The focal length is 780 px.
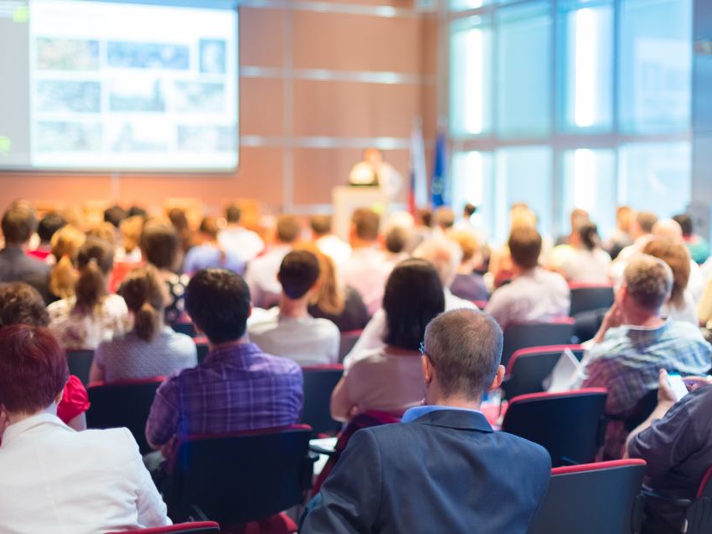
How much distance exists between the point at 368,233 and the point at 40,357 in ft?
13.6

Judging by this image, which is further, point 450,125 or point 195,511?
point 450,125

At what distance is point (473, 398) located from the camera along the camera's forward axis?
1.71 metres

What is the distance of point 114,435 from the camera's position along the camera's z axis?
1.81 metres

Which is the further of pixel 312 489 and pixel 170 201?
pixel 170 201

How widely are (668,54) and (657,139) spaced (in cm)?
103

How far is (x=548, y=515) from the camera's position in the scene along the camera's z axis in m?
2.10

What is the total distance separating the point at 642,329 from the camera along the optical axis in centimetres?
307

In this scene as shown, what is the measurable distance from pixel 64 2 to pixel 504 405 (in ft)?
28.4

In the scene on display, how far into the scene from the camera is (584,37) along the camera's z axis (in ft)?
35.8

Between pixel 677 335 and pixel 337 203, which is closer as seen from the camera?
pixel 677 335

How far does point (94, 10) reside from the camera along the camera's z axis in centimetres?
1066

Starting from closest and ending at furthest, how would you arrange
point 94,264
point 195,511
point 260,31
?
point 195,511, point 94,264, point 260,31

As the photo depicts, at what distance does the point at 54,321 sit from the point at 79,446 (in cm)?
233

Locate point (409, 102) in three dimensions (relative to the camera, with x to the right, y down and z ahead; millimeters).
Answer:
(905, -2777, 13166)

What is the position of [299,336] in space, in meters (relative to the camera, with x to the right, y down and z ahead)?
(-0.28, 0.34, 3.82)

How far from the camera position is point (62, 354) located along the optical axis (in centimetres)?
192

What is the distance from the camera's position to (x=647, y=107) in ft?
32.5

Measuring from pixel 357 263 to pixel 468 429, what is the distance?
410 cm

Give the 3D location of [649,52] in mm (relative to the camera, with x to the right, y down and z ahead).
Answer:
(3742, -2728, 9820)

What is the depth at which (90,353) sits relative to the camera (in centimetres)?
381

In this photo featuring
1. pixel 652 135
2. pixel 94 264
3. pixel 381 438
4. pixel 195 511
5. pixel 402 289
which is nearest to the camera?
pixel 381 438

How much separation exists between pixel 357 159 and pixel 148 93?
3495 millimetres
